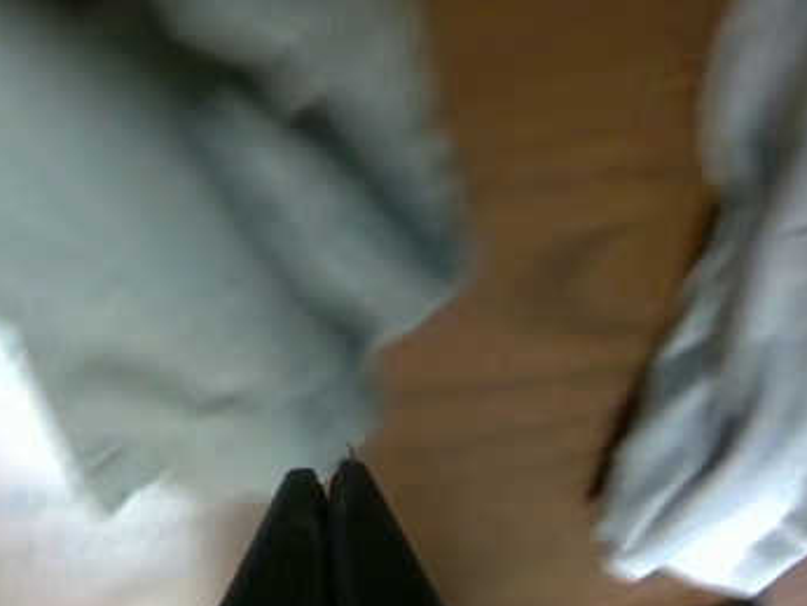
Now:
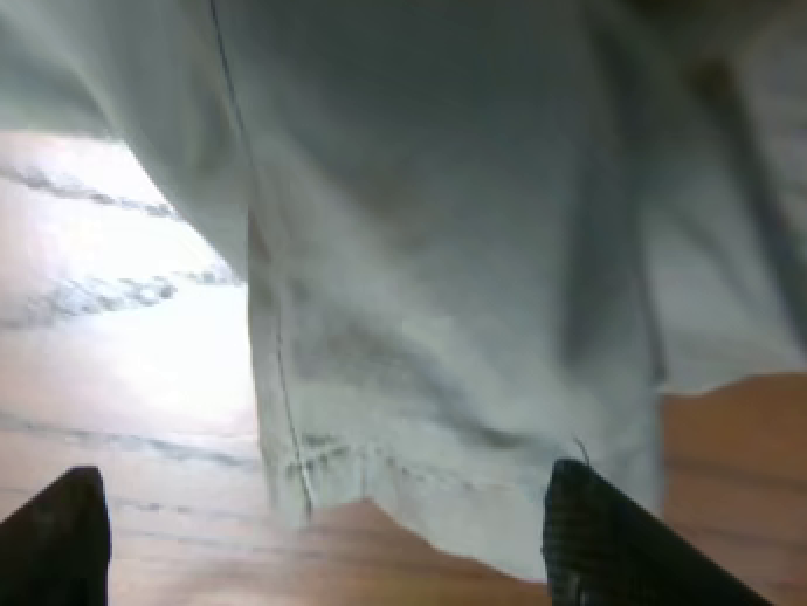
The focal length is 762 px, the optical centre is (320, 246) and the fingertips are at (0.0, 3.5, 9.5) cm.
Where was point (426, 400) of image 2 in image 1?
[160, 391]
